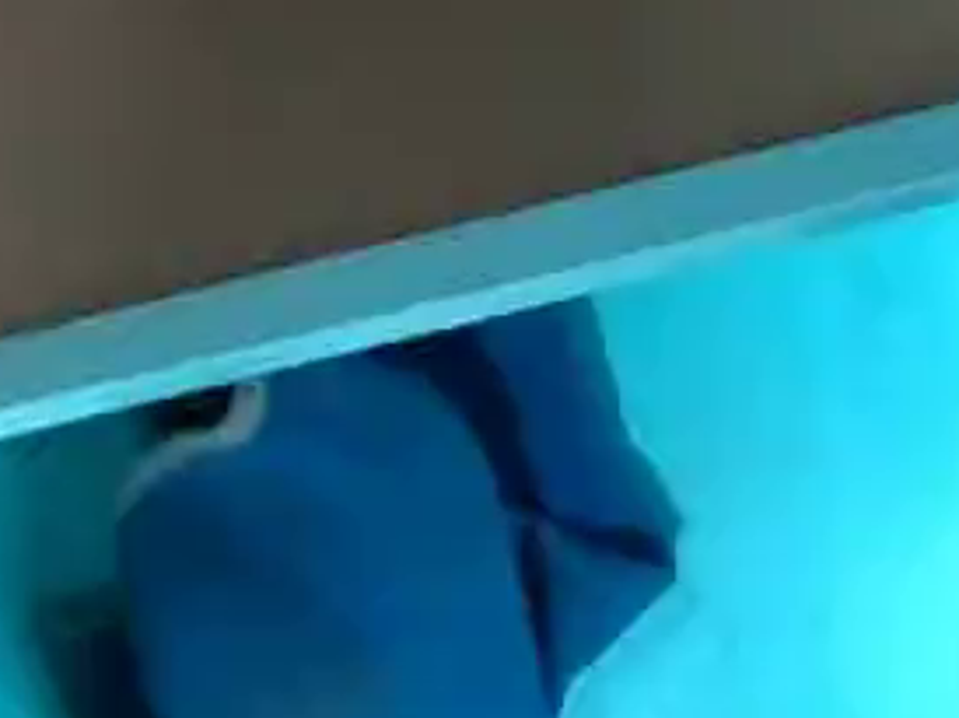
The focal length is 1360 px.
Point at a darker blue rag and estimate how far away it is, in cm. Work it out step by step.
Location: (369, 593)
Endpoints: (136, 715), (664, 488)
Size in the image = √((664 - 136)² + (715 - 488)²) = 575 px
Physical size ≈ 12.7 cm
Depth = focal length · physical size / size in the image = 1360 · 12.7 / 575 = 30.0 cm
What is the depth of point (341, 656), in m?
0.276
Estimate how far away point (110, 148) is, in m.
0.272
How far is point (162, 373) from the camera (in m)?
0.185
